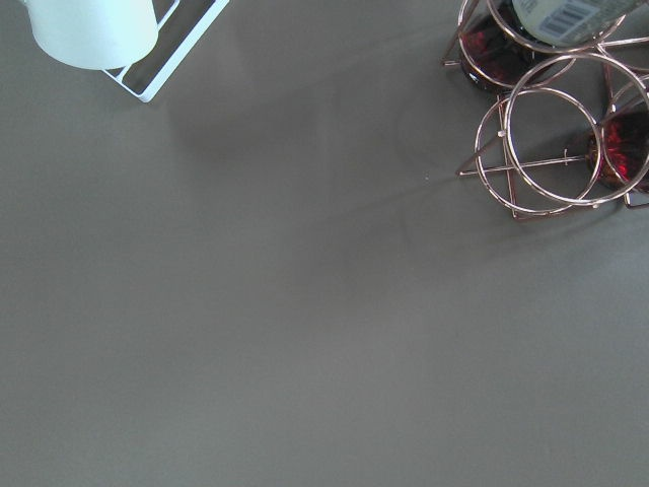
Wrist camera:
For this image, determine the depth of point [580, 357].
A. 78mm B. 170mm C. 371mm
C

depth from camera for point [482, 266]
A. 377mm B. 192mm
A

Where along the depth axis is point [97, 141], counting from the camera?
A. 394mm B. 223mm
A

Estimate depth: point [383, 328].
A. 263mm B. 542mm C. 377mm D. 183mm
C

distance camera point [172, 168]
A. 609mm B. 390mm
B

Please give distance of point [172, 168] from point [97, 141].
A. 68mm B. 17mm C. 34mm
A

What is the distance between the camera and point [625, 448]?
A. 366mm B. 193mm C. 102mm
A

